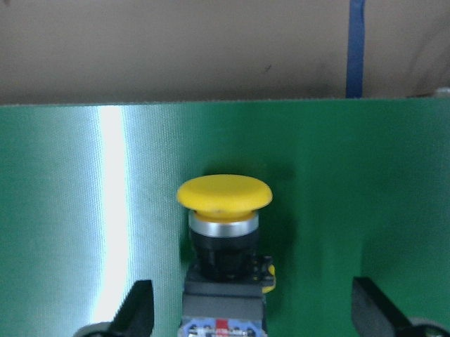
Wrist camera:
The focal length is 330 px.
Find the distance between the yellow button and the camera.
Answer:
Along the camera's viewing axis, the yellow button is 0.129 m out.
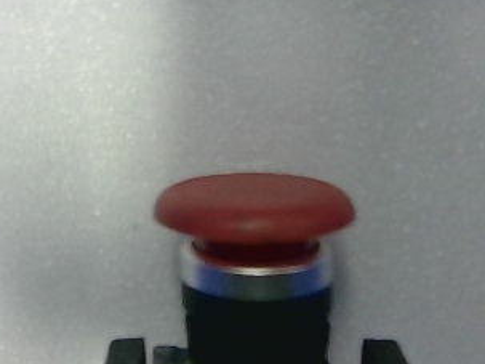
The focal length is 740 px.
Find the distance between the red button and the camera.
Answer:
Along the camera's viewing axis, the red button is 0.140 m out.
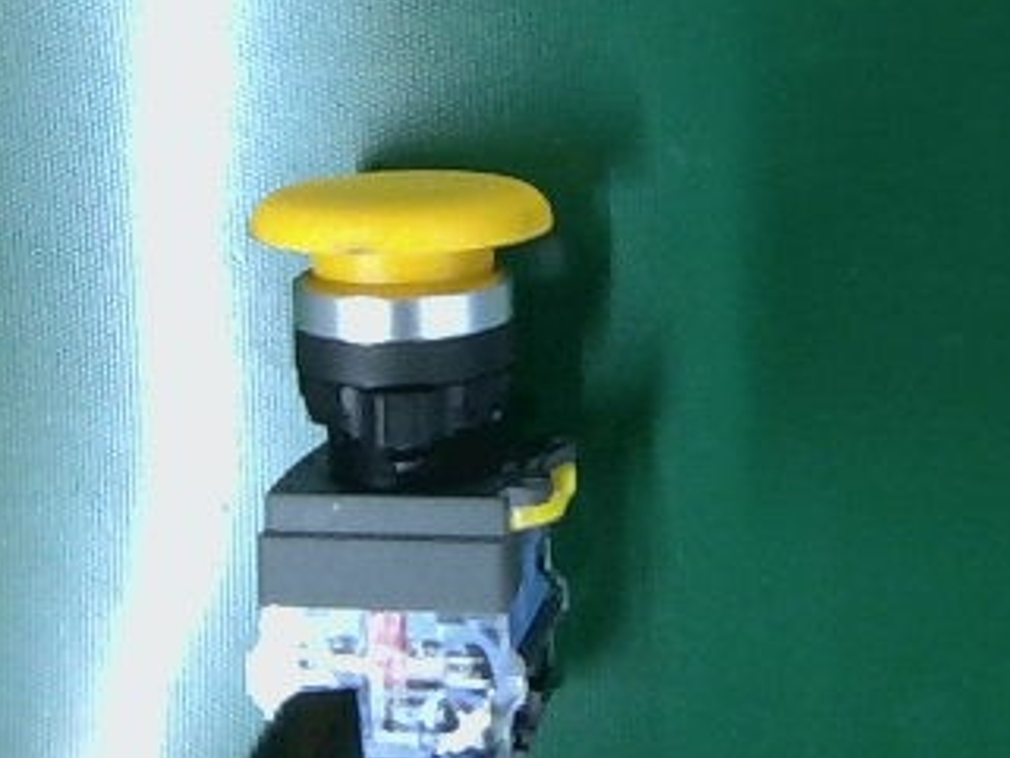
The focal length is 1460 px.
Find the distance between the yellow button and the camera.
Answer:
Along the camera's viewing axis, the yellow button is 0.186 m out.
